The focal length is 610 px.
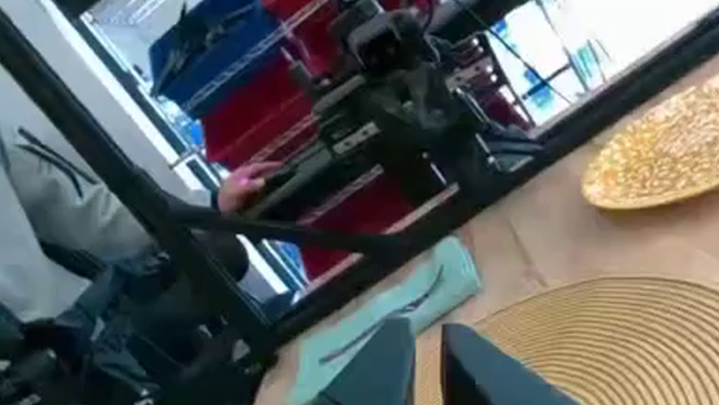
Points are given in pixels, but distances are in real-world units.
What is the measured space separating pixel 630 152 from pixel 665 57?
22.4 cm

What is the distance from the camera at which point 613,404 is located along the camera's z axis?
1.091ft

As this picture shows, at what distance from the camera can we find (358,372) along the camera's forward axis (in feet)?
0.27

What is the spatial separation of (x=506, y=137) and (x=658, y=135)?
21.8cm

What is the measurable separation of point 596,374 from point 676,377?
2.05 inches

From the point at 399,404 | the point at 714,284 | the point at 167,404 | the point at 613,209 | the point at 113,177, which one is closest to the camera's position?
the point at 399,404

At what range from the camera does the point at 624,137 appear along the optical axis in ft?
1.95

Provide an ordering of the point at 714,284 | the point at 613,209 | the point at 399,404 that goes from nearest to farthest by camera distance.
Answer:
1. the point at 399,404
2. the point at 714,284
3. the point at 613,209

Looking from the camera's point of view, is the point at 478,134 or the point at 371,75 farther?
the point at 478,134

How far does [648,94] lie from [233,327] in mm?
595

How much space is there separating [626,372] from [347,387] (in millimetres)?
324

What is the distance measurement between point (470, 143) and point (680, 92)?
0.23 meters

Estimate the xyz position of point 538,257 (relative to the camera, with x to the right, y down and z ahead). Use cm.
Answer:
(16.3, 5.1, 54.9)

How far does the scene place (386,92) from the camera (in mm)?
590

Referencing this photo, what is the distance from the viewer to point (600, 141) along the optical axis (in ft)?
2.29

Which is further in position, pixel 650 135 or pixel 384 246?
pixel 384 246

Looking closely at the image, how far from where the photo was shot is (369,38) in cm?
59.3

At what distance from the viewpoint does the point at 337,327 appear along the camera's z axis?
0.74m

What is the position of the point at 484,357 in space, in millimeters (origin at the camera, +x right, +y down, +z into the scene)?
(18, 23, 87)

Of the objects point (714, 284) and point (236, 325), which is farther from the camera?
point (236, 325)

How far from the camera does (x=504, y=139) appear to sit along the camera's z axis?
2.525ft

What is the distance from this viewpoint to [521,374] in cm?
8.1

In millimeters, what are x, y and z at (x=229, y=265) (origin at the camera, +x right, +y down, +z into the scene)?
(-178, 87, 839)
